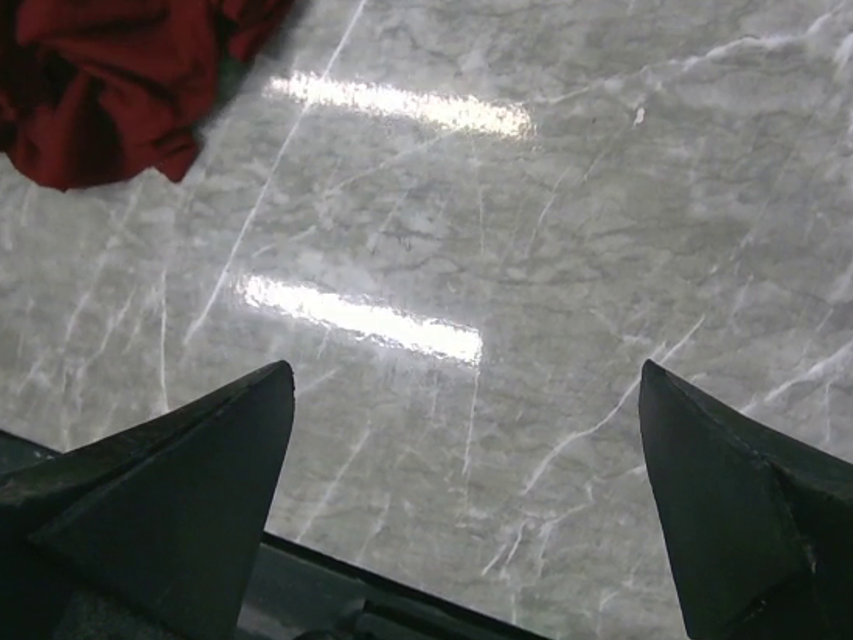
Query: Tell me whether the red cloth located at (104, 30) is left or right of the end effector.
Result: Left, that's it.
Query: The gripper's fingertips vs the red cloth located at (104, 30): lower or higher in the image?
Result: In the image, the gripper's fingertips appear lower than the red cloth located at (104, 30).
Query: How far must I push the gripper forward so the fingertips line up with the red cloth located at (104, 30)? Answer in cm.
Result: The red cloth located at (104, 30): 22.6 centimetres.
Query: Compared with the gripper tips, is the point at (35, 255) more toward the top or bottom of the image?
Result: The point at (35, 255) is nearer the top of the image than the gripper tips.
